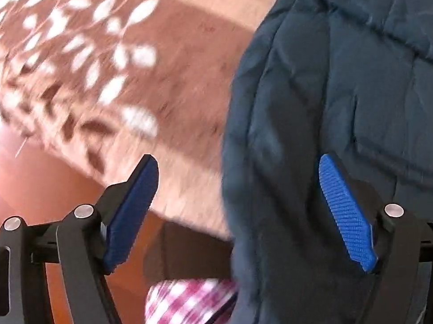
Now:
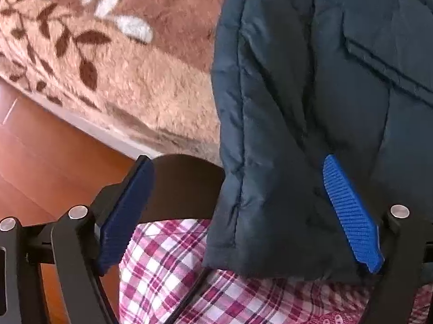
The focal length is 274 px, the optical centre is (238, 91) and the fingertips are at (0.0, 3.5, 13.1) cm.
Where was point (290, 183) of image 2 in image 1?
[301, 298]
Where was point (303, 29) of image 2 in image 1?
[312, 128]
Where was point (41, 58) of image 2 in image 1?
[48, 136]
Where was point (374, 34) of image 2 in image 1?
[385, 125]
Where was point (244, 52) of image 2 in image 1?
[253, 167]
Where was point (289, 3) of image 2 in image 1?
[299, 98]
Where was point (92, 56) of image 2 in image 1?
[98, 146]
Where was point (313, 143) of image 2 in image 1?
[315, 244]
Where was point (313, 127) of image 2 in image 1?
[315, 230]
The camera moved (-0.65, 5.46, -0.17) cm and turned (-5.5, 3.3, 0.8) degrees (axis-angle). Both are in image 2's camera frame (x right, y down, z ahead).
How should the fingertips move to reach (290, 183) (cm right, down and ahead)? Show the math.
In image 1: (301, 298)
Lens distortion: too large to triangulate
Depth ~ 13.8 cm
Right of the camera ~ 2.8 cm
Down from the camera ~ 4.9 cm
From the fingertips = (right, down, depth) - fingertips = (2.8, 4.9, 13.8) - (0.0, 3.5, 13.1) = (2.8, 1.4, 0.7) cm
Between the fingers? maybe
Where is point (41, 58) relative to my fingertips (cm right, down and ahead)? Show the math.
In image 1: (48, 136)
Lens distortion: too large to triangulate
Depth ~ 19.6 cm
Right of the camera ~ -17.6 cm
Down from the camera ~ -3.0 cm
From the fingertips = (right, down, depth) - fingertips = (-17.6, -3.0, 19.6) - (0.0, 3.5, 13.1) = (-17.6, -6.5, 6.5) cm
Between the fingers? no
